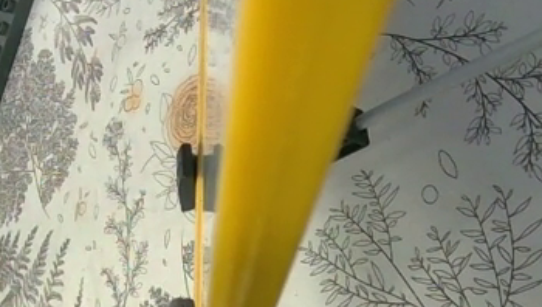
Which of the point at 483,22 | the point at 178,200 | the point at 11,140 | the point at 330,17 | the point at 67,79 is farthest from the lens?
the point at 11,140

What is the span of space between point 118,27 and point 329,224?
0.19 meters

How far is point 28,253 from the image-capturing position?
0.39 meters

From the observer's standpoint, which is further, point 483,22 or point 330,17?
point 483,22

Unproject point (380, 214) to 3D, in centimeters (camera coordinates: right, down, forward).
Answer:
(3.8, 2.2, 23.7)

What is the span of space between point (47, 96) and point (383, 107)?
0.25 meters

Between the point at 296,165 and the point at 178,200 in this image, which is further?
the point at 178,200

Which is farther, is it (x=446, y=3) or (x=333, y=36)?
(x=446, y=3)

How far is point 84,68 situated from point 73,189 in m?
0.07

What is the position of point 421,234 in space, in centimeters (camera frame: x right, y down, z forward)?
(4.9, 2.7, 22.4)

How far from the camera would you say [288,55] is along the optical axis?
1.83 inches

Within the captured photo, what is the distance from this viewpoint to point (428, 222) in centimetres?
22.4

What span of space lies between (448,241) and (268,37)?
0.18 m

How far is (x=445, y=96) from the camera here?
0.761 feet

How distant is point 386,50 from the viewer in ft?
0.83

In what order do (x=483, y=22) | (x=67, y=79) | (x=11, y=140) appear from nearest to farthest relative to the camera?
(x=483, y=22), (x=67, y=79), (x=11, y=140)

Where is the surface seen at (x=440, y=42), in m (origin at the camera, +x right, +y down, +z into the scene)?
(0.057, -0.037, 0.239)

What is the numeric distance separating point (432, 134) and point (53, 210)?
0.23m

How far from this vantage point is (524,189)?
8.12 inches

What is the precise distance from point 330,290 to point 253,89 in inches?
7.88

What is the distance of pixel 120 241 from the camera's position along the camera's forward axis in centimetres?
32.9

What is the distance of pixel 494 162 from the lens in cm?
21.5

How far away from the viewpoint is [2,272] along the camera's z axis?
40.2 centimetres
